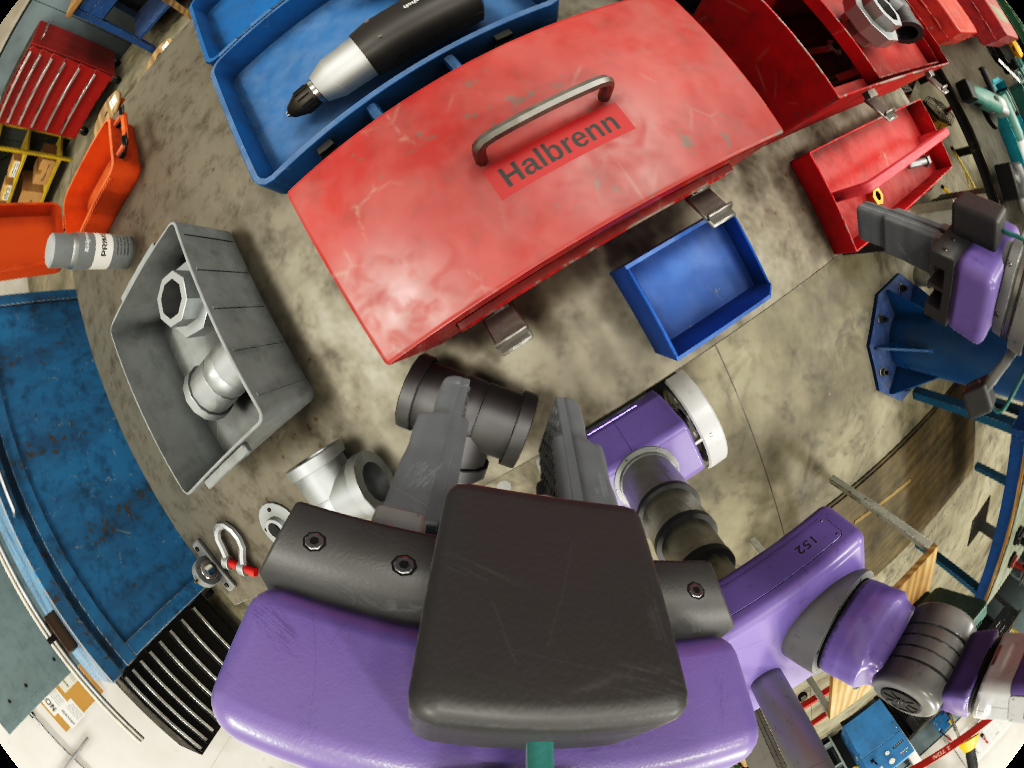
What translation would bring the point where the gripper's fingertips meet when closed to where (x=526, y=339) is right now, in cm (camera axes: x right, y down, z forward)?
(1.4, -5.0, 15.5)

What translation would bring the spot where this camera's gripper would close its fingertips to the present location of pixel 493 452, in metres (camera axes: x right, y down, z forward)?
(-0.017, 0.058, 0.231)

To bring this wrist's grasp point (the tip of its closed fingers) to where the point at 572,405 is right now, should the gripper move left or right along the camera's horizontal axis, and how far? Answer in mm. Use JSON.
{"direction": "right", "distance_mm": 26}

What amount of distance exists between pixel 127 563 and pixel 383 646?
1.144 meters

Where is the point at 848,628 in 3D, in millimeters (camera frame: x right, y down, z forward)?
(386, 281, 242)

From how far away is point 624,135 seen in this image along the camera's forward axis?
0.232 meters

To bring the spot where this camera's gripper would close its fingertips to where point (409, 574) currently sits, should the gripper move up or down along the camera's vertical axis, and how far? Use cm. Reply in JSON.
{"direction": "down", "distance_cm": 2.1}

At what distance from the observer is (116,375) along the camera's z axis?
0.488 metres

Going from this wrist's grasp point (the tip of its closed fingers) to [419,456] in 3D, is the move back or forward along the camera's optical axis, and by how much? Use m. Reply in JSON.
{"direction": "back", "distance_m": 0.055}

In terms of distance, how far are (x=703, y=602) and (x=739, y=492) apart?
5.522 ft

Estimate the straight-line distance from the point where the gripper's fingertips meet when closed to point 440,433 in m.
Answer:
0.049

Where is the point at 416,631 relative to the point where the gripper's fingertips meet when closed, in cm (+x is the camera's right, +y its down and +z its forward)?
(-1.3, 2.7, -10.7)

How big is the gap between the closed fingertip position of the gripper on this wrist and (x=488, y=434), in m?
0.223

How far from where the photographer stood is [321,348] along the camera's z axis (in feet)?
1.481

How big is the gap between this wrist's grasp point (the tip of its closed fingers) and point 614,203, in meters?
0.183

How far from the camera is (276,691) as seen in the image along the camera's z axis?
3.3 centimetres

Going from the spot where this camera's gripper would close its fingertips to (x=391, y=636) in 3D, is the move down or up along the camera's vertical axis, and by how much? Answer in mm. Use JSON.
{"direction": "down", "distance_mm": 27}

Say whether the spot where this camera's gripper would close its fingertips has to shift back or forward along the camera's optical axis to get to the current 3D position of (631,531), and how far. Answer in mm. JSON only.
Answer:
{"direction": "back", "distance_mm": 106}

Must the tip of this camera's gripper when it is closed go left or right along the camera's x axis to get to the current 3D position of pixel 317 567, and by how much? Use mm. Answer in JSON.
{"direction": "left", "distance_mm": 32}

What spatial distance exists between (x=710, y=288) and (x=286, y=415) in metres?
0.552
